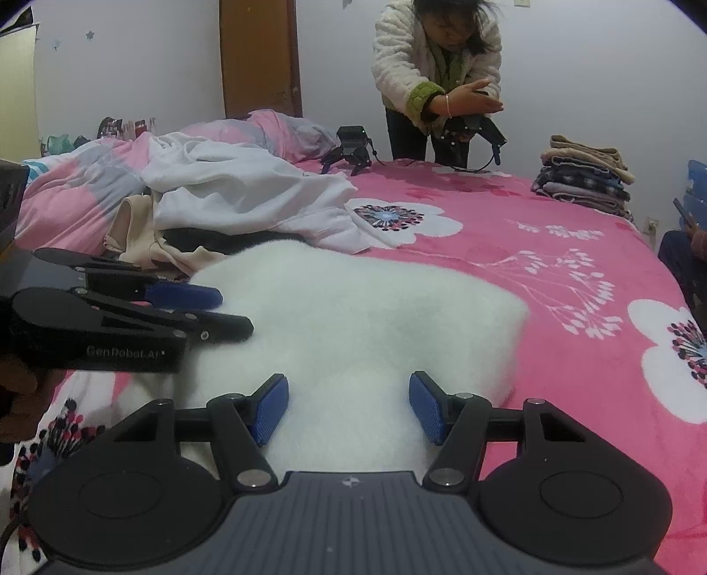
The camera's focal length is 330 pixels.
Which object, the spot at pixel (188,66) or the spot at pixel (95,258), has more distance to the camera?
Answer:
the spot at pixel (188,66)
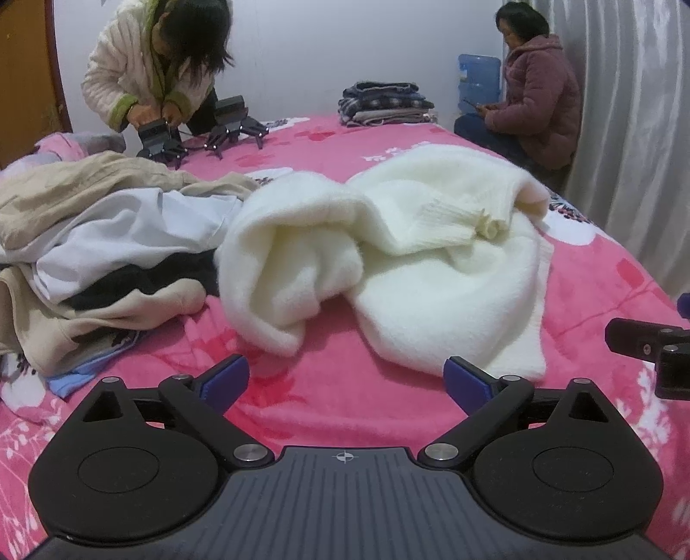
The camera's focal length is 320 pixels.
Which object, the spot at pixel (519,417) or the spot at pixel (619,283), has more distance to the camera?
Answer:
the spot at pixel (619,283)
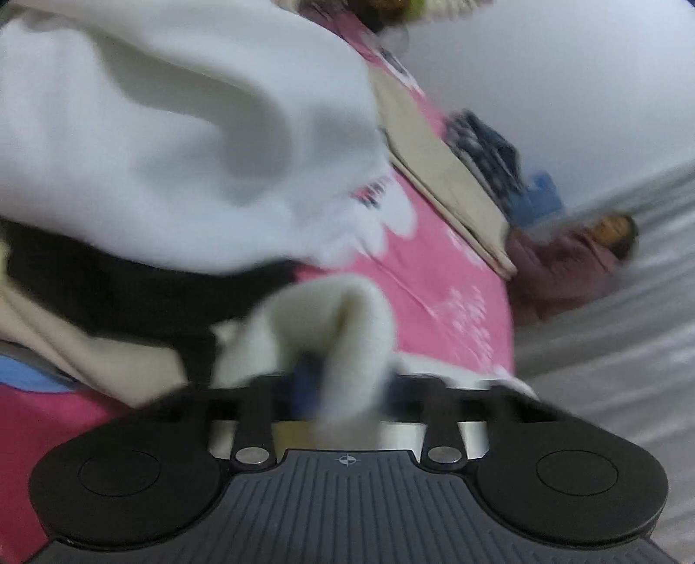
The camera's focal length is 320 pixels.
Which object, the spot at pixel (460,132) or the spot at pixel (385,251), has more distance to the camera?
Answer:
the spot at pixel (460,132)
